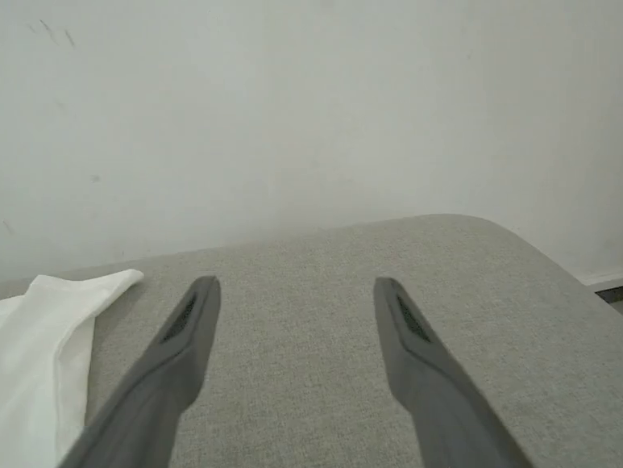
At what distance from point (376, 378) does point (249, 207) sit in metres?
0.338

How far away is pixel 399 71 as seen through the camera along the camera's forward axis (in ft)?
1.696

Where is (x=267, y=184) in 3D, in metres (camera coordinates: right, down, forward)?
(-0.058, -0.064, 0.528)

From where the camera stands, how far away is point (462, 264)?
1.211ft

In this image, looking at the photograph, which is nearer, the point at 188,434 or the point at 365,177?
the point at 188,434

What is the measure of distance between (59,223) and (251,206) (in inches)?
9.23

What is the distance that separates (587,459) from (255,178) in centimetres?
43.4

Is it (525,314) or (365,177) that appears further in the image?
(365,177)

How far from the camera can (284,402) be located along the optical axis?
0.233 meters

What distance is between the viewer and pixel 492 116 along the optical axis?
57.8 cm

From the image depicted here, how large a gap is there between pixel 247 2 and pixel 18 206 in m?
0.347

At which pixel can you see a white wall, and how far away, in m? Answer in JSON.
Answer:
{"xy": [268, 69], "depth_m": 0.474}

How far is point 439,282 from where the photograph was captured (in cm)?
34.4

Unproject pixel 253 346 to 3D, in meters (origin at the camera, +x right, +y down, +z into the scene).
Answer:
(-0.042, 0.081, 0.281)

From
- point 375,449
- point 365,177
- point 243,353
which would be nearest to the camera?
point 375,449

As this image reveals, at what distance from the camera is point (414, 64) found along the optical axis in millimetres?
519

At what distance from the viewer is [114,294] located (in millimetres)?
316

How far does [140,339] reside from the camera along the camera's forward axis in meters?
0.291
